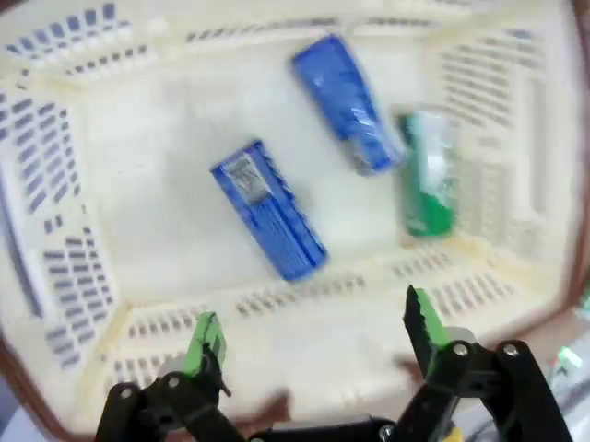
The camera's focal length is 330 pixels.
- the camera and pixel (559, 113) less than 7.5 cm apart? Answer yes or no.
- No.
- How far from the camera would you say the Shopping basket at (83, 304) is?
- 22.8 cm.
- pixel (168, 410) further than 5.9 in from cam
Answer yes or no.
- No.
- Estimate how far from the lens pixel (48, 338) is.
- 16.5 cm.
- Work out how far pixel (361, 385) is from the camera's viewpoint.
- 17.3 cm.
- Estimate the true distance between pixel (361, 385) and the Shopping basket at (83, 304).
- 21.8 cm.
